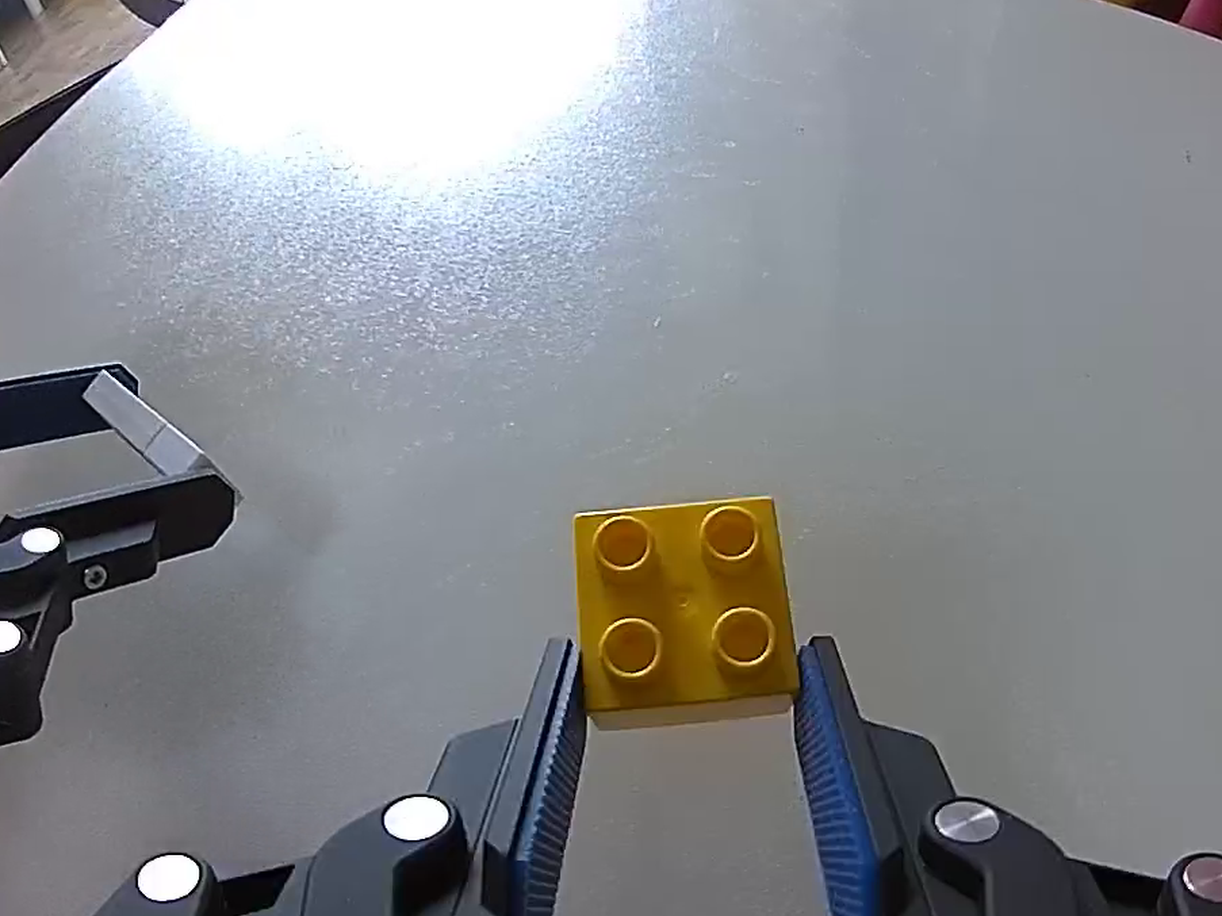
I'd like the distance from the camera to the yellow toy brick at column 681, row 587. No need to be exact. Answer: 12 cm
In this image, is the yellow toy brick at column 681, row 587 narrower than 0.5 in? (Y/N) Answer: N
